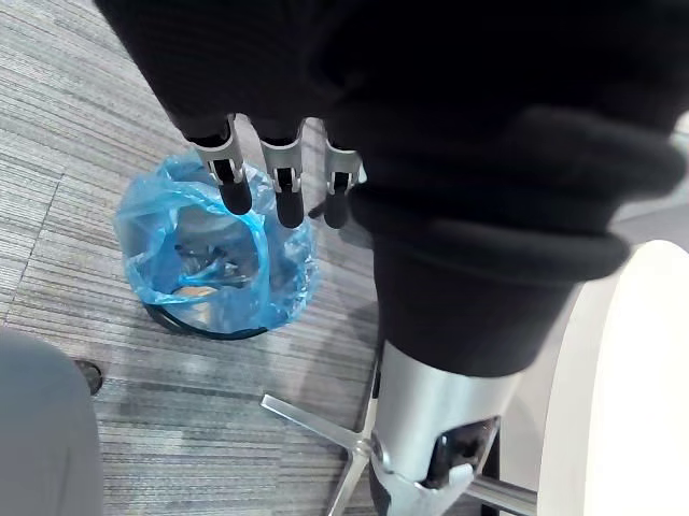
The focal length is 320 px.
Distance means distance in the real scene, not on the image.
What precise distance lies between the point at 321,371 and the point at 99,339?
0.398 metres

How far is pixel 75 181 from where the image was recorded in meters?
0.529

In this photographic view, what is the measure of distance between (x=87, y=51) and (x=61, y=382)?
2.240ft

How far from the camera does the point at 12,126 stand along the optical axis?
0.498m

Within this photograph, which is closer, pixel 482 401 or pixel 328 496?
pixel 482 401

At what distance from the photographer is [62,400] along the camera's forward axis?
6.24 inches

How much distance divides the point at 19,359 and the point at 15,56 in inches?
26.30

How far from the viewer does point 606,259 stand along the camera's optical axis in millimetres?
59

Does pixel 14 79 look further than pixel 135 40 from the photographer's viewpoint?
Yes

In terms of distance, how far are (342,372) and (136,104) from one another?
0.667 metres

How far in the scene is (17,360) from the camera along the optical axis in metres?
0.142

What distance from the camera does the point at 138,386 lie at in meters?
0.533

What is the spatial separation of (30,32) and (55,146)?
0.208 meters

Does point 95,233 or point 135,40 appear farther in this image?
point 95,233

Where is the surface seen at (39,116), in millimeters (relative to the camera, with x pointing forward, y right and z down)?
(518, -506, -246)

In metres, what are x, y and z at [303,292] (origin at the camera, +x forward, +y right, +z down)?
(0.516, -0.080, 0.039)

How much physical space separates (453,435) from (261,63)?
0.282 feet

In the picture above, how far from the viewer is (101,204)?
54.3 cm

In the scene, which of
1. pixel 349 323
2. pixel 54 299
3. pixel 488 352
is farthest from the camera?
pixel 349 323

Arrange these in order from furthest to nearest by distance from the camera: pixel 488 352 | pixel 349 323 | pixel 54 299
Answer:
pixel 349 323 → pixel 54 299 → pixel 488 352

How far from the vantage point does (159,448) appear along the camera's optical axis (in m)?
0.536

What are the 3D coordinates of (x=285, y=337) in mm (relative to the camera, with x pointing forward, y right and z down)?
(678, -141, 143)

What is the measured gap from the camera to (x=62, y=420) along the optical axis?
6.08 inches
